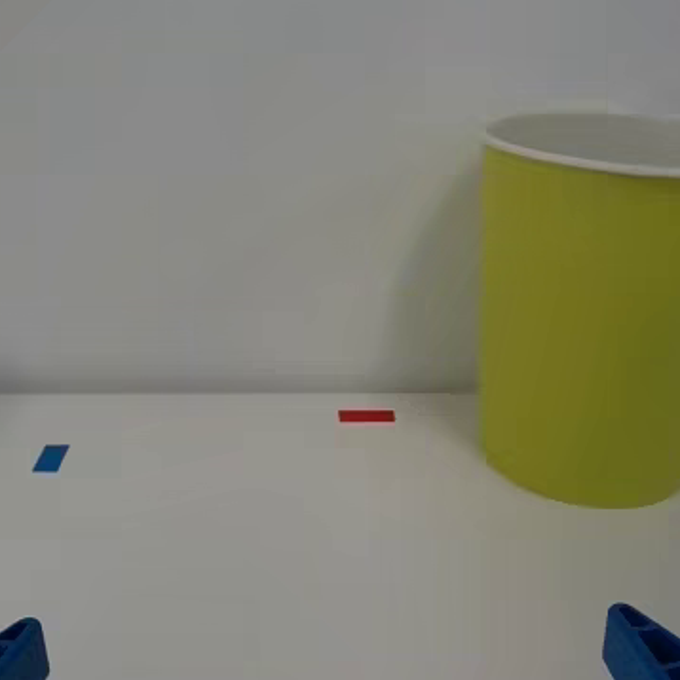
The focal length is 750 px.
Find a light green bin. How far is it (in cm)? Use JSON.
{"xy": [620, 314], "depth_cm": 42.8}
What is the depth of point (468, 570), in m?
0.46
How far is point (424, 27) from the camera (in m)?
0.51
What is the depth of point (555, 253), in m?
0.43
